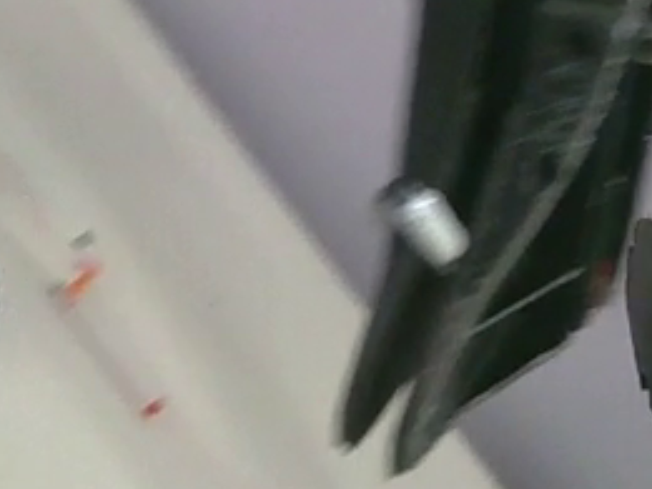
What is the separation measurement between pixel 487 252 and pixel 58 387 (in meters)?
0.324

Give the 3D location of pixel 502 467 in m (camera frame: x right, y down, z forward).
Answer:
(0.139, 0.173, 0.874)

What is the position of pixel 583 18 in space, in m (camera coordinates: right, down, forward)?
(0.064, -0.057, 0.266)

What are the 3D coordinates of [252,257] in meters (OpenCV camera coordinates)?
(-0.052, 0.007, 0.762)

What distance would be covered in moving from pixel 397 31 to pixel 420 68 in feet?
1.950

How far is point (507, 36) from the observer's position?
282mm

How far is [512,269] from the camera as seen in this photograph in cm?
28.5

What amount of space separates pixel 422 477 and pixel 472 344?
48.3cm

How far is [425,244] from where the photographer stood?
0.273 metres

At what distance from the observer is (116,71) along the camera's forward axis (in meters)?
0.799

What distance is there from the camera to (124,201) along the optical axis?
0.691m

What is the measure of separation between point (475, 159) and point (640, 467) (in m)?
0.607

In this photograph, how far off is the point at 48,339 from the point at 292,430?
17.3 cm

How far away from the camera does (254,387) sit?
662 mm

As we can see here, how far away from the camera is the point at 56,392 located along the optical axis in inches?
21.09

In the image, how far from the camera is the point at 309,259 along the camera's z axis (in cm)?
82.6

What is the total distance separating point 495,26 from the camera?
28.1 cm
